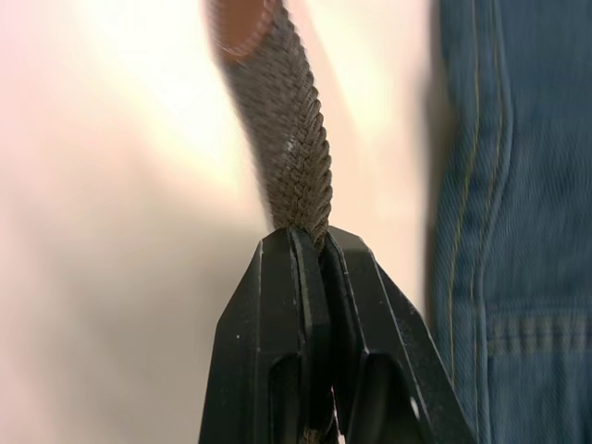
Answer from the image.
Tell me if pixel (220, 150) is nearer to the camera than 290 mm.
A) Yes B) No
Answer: A) Yes
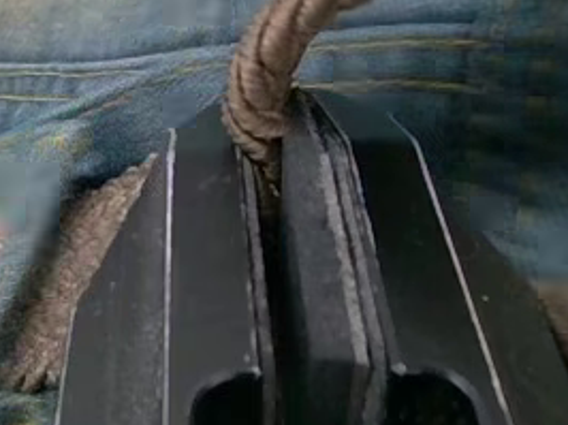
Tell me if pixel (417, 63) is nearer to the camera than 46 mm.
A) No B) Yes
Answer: A) No
